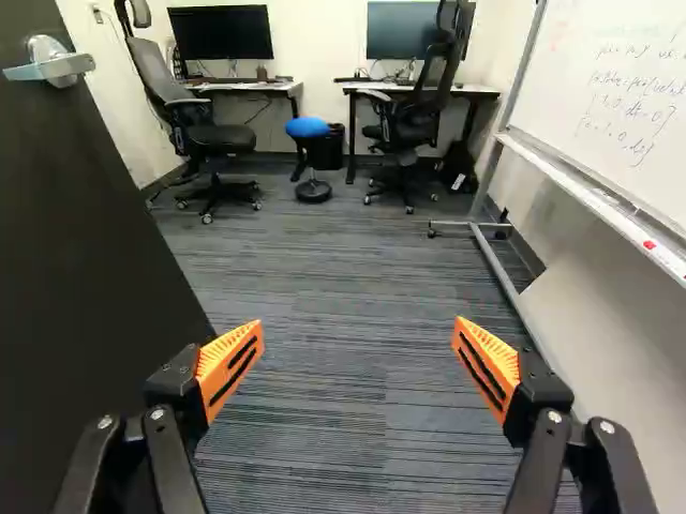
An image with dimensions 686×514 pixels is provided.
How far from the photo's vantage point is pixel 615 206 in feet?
2.408

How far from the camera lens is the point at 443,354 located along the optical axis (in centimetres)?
111.8

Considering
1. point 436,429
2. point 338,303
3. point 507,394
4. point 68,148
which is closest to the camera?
point 507,394

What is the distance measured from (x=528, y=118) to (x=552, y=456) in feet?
4.934

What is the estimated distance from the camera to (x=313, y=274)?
4.929 ft

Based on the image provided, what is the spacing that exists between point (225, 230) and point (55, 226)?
1505 mm

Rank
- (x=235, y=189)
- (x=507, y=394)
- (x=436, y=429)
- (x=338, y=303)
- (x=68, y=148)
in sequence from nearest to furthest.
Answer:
(x=507, y=394) < (x=68, y=148) < (x=436, y=429) < (x=338, y=303) < (x=235, y=189)

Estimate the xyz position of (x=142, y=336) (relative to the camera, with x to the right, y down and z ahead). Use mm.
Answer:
(-511, 167, 620)

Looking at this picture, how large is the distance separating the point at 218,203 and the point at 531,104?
218.7 cm

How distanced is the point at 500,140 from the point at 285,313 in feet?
4.583

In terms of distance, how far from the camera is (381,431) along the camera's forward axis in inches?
35.28

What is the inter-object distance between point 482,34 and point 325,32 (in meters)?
1.359

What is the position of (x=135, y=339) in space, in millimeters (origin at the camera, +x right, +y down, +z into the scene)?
(-510, 169, 599)

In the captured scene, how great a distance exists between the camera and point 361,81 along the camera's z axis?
2313 millimetres

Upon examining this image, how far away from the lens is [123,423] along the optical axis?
0.344 feet

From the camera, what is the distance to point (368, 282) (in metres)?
1.458

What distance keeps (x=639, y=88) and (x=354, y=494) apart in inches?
55.56

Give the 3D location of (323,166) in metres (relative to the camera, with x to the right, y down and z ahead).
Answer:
(-0.309, -1.082, 2.722)

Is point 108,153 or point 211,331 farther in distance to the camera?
point 211,331

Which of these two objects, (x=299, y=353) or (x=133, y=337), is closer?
(x=133, y=337)

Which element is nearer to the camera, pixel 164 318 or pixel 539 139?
pixel 164 318

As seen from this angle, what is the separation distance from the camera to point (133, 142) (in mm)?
2079

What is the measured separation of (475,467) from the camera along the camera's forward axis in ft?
2.681
